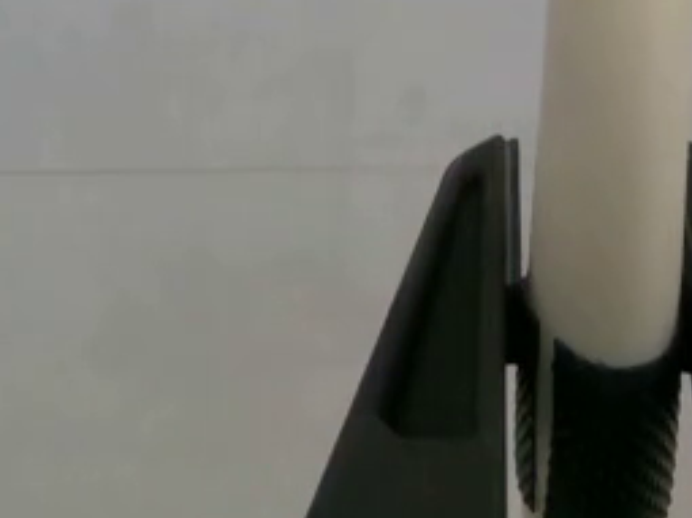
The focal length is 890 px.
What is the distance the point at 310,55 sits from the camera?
45.6 cm

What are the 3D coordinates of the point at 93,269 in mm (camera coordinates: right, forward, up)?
(-119, 470, -5)

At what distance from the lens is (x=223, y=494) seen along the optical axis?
0.515m

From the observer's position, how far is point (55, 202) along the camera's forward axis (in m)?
0.457

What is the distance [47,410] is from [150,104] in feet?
0.533

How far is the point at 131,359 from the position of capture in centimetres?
48.6

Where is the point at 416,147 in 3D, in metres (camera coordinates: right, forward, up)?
(0.039, 0.477, 0.059)

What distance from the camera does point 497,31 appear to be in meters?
0.462

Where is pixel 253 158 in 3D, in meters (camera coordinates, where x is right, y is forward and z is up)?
(-0.043, 0.467, 0.051)

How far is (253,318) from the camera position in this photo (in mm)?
490

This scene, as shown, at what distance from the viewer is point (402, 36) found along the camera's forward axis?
45.9cm

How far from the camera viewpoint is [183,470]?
0.507m

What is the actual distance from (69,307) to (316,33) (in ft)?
0.592

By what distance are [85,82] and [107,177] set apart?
46 mm

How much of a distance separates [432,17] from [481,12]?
0.026 meters

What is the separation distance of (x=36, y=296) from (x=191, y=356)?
3.08 inches

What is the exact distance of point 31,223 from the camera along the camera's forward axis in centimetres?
45.8
